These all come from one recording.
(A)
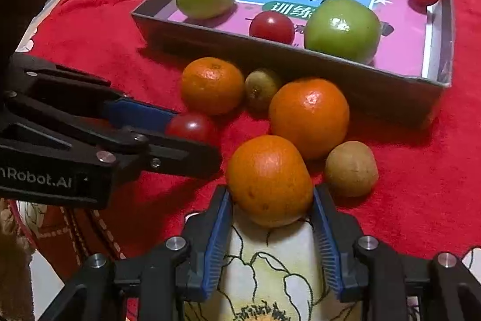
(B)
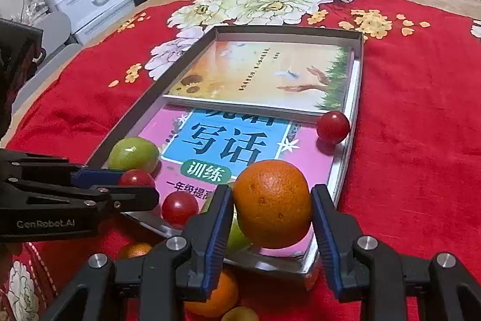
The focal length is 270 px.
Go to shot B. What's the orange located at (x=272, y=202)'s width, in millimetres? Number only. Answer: 33
